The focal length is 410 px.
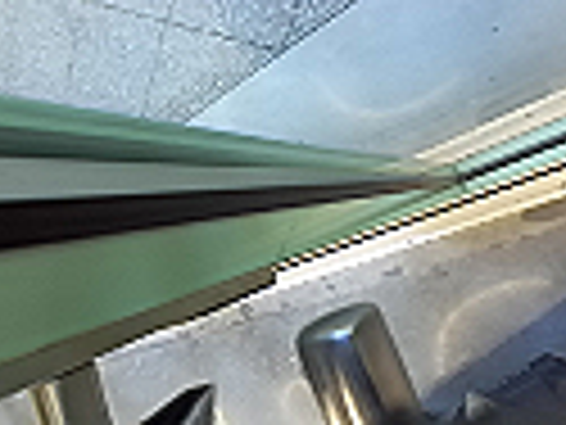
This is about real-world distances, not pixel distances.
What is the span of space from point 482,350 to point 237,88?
104.5 centimetres

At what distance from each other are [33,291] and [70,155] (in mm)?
54

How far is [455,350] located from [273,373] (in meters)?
0.59

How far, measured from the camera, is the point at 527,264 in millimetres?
979

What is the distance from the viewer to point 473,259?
1.04m

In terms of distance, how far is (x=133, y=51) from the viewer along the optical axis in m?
1.27

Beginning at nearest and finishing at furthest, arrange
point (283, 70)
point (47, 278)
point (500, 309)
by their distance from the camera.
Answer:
point (47, 278) < point (500, 309) < point (283, 70)

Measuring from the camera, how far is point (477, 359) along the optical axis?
3.441ft

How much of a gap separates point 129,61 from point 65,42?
0.24 metres

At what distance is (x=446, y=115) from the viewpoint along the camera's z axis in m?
1.05

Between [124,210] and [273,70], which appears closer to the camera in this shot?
[124,210]

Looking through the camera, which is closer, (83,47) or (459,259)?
(459,259)

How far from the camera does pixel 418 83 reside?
1073 mm

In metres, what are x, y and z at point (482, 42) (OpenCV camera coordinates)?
(0.486, -0.416, 0.998)

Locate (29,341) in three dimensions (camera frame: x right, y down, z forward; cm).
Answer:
(-8.2, 4.2, 13.2)

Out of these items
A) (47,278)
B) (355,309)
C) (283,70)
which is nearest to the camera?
(47,278)

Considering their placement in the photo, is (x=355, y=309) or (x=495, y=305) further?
(x=495, y=305)

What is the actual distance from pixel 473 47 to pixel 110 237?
43.06 inches

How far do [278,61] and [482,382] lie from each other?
106.0 cm

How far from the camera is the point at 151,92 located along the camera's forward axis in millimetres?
1230

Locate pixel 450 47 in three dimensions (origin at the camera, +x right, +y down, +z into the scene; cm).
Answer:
(42.2, -41.8, 103.0)

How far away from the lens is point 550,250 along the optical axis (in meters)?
0.95

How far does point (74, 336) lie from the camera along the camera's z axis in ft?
0.49
